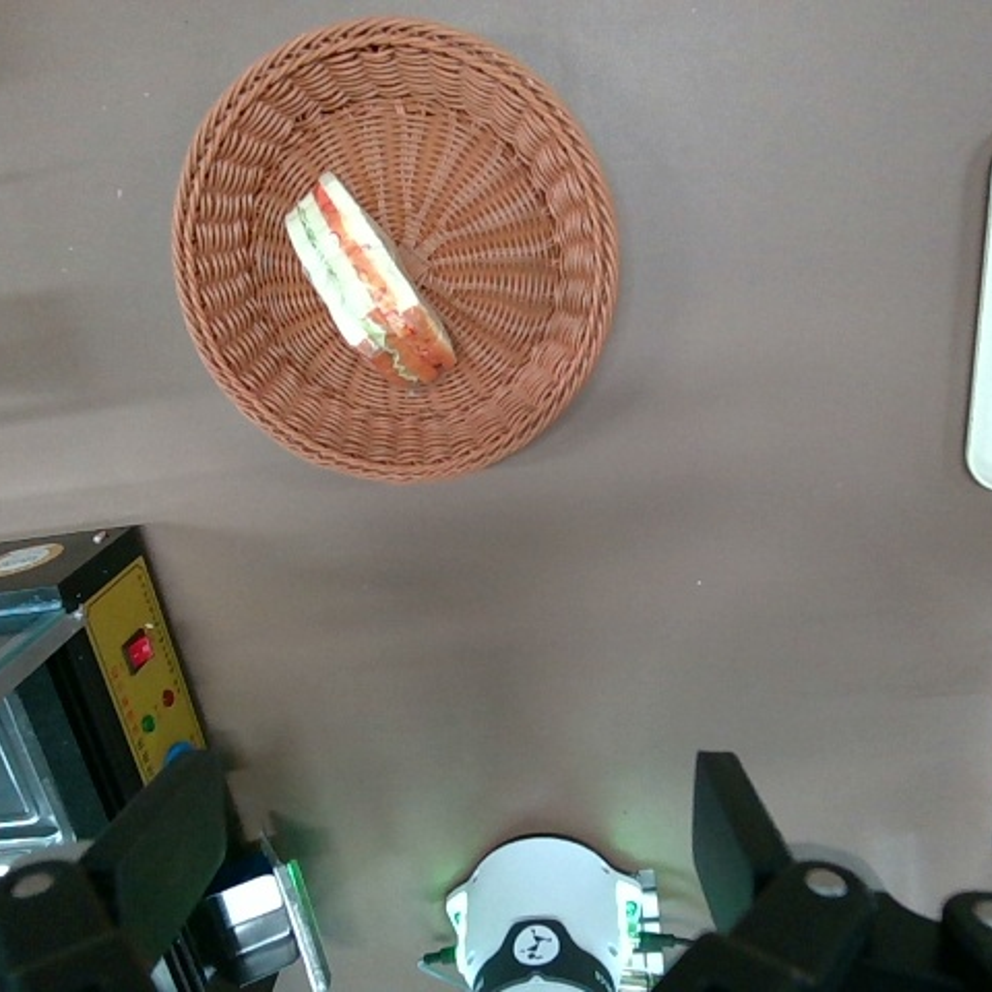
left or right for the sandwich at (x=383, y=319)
left

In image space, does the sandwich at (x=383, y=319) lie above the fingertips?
yes

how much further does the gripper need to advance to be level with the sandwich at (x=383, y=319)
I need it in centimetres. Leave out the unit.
32.7

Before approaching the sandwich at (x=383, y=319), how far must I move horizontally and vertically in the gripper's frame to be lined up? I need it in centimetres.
left by 6.8 / up by 10.9

